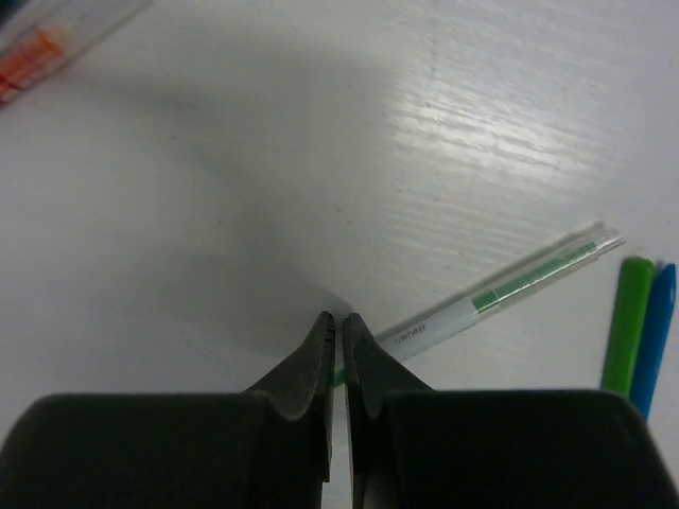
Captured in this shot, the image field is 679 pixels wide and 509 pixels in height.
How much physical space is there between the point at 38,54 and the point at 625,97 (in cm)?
17.9

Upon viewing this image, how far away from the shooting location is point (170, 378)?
15.9 cm

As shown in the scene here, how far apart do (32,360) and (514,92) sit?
195mm

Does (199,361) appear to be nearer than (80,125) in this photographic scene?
No

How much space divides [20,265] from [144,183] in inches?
2.20

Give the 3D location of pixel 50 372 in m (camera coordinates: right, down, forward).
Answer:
(-0.113, 0.044, 0.158)

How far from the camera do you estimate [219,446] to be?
3.1 cm

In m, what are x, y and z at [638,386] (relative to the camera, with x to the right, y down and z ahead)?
(0.111, 0.049, 0.156)

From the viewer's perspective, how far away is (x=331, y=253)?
0.143 metres

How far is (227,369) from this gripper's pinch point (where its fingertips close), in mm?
47

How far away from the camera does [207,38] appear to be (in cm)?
12.3

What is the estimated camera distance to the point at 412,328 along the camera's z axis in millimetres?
152

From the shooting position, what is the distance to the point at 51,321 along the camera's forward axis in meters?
0.152

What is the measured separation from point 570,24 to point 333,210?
0.294 feet

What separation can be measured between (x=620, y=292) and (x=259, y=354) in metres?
0.132

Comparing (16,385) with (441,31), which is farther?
(16,385)

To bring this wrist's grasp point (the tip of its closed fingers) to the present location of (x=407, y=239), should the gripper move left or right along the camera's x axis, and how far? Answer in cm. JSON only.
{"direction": "right", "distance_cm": 2.3}

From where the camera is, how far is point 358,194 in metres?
0.137

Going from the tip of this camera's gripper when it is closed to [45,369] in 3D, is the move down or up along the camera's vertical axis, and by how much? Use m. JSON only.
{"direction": "down", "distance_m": 0.020}

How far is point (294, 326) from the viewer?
0.152 metres

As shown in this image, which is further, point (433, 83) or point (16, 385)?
point (16, 385)

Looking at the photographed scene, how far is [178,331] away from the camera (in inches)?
6.01

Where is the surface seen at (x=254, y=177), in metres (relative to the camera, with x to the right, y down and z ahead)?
(-0.029, -0.026, 0.136)

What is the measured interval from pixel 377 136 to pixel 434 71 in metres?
0.025

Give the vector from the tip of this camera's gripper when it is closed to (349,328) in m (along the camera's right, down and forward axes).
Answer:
(0.003, -0.002, -0.022)
